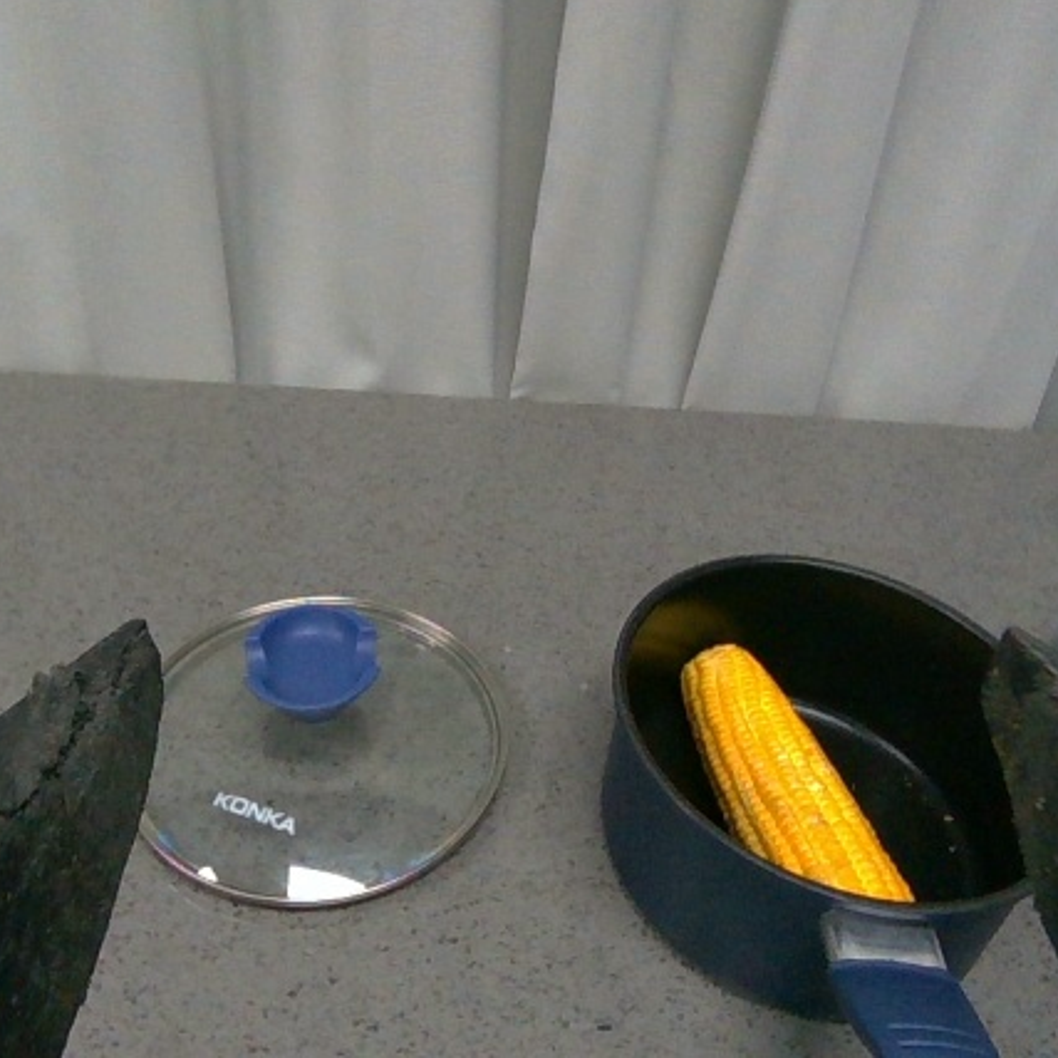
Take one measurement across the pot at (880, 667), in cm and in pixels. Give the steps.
Real size: about 17.6 cm
Edge pixels: (797, 1012), (841, 566)
Apparent size = sqrt((841 - 797)^2 + (1012 - 566)^2) = 448 px
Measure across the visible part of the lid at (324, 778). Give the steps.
Real size: about 12.8 cm
Edge pixels: (305, 905), (352, 599)
Apparent size = sqrt((352 - 305)^2 + (905 - 599)^2) = 310 px
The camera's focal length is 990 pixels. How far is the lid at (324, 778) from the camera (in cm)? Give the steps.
Distance = focal length * real size / apparent size = 990 * 12.8 / 310 = 40.9 cm
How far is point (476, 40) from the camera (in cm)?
57.3
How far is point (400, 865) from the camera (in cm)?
39.4
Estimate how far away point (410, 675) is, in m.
0.483
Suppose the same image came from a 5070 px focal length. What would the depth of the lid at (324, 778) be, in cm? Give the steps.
Distance = focal length * real size / apparent size = 5070 * 12.8 / 310 = 209.3 cm
